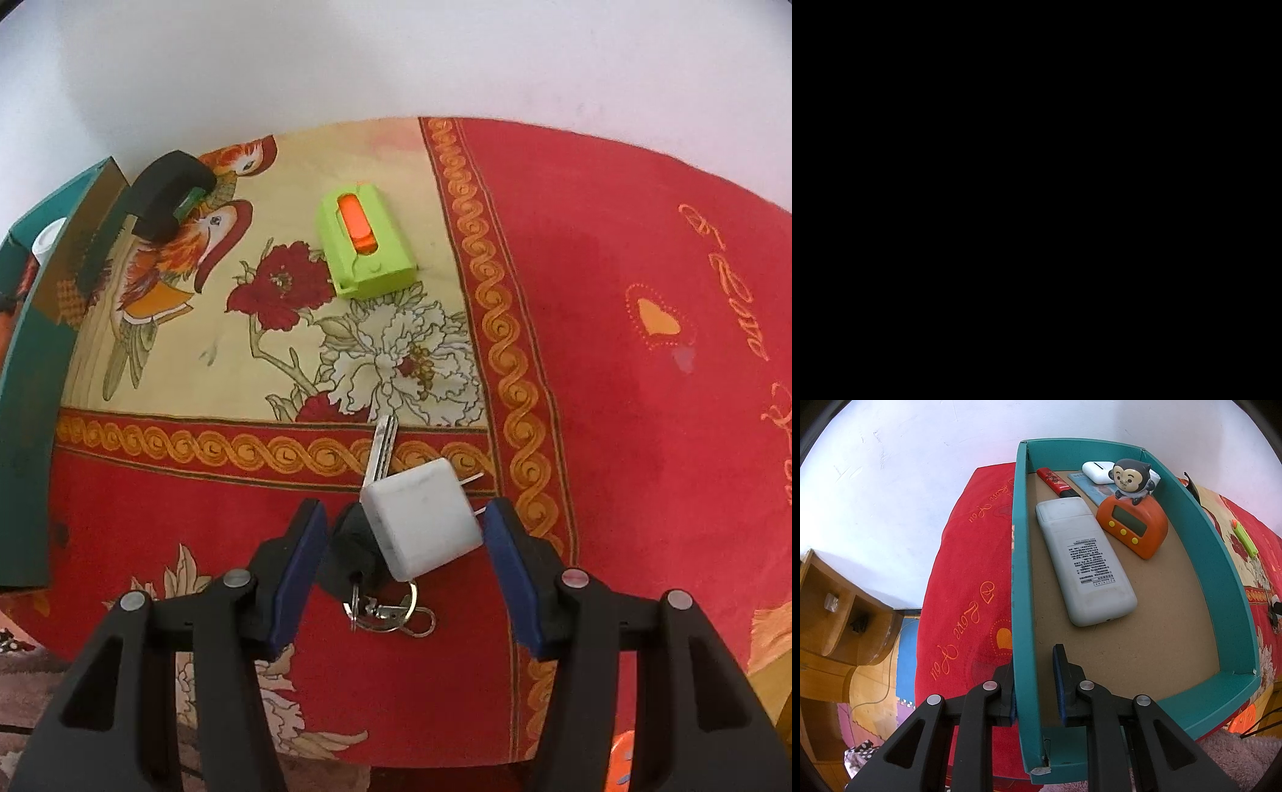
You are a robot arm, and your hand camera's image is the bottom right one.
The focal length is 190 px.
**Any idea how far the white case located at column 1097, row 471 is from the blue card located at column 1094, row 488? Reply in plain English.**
The estimated distance from the blue card located at column 1094, row 488 to the white case located at column 1097, row 471 is 0.9in.

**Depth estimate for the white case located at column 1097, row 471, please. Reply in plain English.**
Measured from the camera, the white case located at column 1097, row 471 is 7.2in away.

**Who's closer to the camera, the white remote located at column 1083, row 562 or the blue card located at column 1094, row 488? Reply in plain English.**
In the comparison between the white remote located at column 1083, row 562 and the blue card located at column 1094, row 488, the closer to the camera is the white remote.

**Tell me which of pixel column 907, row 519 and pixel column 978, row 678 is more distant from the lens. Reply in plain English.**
Of the two, pixel column 907, row 519 and pixel column 978, row 678, the farther is pixel column 907, row 519.

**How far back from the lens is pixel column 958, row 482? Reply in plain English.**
The depth of pixel column 958, row 482 is 10.9in.

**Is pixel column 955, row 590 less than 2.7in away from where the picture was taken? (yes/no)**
no

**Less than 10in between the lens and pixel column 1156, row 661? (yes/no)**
yes

